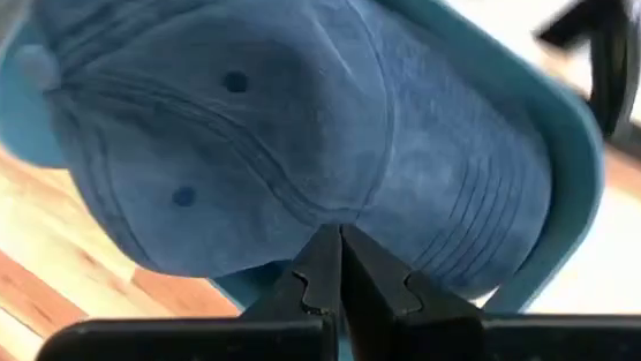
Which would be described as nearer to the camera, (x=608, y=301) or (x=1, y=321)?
(x=608, y=301)

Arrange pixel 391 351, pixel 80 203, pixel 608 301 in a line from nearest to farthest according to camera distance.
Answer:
pixel 391 351
pixel 608 301
pixel 80 203

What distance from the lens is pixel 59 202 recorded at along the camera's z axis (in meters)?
0.32

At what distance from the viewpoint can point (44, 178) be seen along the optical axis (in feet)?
1.04

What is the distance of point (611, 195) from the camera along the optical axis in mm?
265

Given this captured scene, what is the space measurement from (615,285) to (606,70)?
0.478 feet

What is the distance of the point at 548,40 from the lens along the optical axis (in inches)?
10.64

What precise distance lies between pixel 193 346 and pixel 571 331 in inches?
1.40

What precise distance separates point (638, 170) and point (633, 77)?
0.254 feet

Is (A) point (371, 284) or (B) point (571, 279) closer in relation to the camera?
(A) point (371, 284)

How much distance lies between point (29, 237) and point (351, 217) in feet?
1.07

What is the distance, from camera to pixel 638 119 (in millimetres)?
261

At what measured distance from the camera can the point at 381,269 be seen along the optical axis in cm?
7.5

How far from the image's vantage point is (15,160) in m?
0.32

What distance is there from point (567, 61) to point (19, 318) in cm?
48.7

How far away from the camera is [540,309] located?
26.9cm

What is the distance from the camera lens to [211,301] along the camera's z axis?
0.973ft

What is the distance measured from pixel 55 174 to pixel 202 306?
0.569 feet

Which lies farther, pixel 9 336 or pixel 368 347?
pixel 9 336

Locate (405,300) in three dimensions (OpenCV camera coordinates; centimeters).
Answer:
(1.4, 2.0, 6.3)

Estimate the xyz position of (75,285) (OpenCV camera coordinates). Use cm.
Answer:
(-20.9, 9.0, 31.1)

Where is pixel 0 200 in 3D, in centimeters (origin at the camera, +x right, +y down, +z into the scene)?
(-28.7, 1.8, 32.2)

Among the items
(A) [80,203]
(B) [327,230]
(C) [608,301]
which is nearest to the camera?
(B) [327,230]
